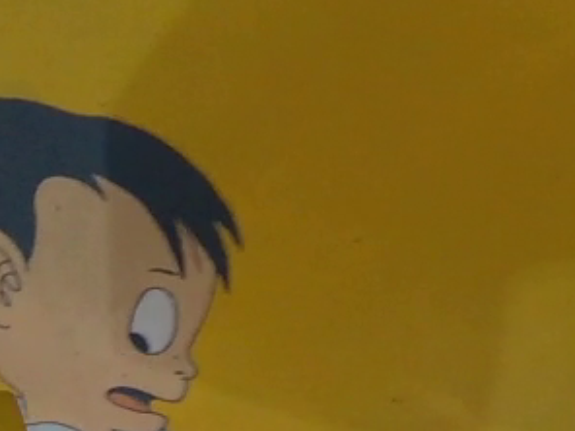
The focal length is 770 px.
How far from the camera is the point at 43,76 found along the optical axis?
0.108 m

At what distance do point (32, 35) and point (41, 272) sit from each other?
34 mm

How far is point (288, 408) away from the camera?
0.109m

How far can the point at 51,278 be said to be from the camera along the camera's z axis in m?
0.116

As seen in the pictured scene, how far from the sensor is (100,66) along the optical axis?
10.5 centimetres

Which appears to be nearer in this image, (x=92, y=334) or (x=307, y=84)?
(x=307, y=84)

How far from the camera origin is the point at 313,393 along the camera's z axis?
10.7 cm

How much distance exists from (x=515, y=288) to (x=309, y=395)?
32 millimetres

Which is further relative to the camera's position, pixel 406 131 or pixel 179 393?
pixel 179 393

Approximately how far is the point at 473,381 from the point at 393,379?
1.1 centimetres

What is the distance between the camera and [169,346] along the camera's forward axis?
0.112 meters

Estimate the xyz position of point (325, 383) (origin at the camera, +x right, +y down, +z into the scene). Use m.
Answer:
(0.005, 0.023, 0.106)

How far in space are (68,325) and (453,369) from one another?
55 mm

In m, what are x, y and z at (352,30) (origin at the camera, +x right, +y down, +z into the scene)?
(0.008, -0.022, 0.090)

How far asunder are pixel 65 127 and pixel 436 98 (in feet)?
0.170

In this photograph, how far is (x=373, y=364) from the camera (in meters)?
0.103

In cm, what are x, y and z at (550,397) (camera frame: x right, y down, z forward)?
(3.4, 2.3, 9.6)

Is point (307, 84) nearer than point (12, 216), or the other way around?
point (307, 84)

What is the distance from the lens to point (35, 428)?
0.127 m

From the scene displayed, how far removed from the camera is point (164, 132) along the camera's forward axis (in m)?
0.104

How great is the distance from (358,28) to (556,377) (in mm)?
51
